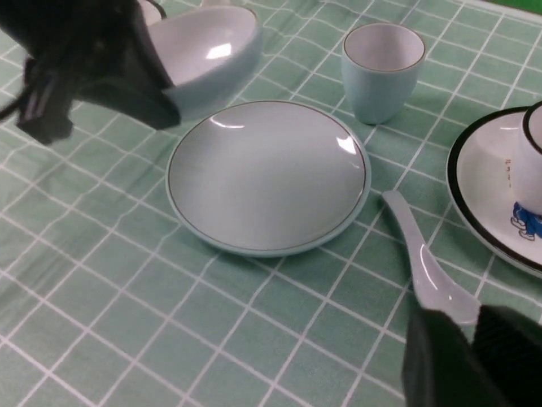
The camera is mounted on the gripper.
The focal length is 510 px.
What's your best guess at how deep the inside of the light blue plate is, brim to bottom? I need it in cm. 1.3
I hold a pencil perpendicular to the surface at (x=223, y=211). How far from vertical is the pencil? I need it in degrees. 10
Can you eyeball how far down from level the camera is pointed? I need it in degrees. 52
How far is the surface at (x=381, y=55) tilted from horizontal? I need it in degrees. 62
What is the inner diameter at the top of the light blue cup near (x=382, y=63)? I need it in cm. 6.7
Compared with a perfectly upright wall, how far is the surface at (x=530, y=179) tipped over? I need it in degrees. 16
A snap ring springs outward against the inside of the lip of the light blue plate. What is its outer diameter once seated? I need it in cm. 16.1
